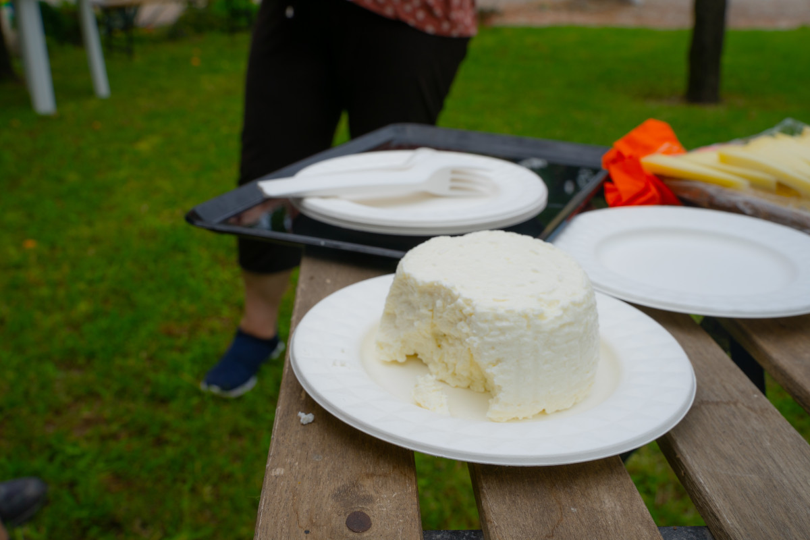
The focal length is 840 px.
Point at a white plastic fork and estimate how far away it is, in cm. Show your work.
Location: (385, 182)
Edges: (260, 187), (490, 179)
Apparent size = √((490 - 260)² + (187 - 179)²) = 230 px
True size ≈ 20.0 cm
Distance from the camera = focal length · true size / apparent size = 840 · 20.0 / 230 = 73.0 cm
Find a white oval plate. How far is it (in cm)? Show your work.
Location: (468, 437)
Edges: (293, 368), (688, 407)
Apparent size = √((688 - 293)² + (407 - 368)²) = 397 px
True size ≈ 24.5 cm
Distance from the camera = focal length · true size / apparent size = 840 · 24.5 / 397 = 51.8 cm
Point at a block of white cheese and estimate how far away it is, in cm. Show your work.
Location: (495, 320)
Edges: (393, 281), (597, 358)
Apparent size = √((597 - 393)² + (358 - 281)²) = 218 px
True size ≈ 13.9 cm
Distance from the camera = focal length · true size / apparent size = 840 · 13.9 / 218 = 53.6 cm
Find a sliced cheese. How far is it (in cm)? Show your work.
Location: (690, 171)
Edges: (640, 159), (748, 183)
Apparent size = √((748 - 640)² + (183 - 159)²) = 111 px
True size ≈ 10.4 cm
Distance from the camera = focal length · true size / apparent size = 840 · 10.4 / 111 = 78.7 cm
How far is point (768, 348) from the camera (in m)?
0.596
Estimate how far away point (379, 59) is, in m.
0.961
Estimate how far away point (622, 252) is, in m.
0.707
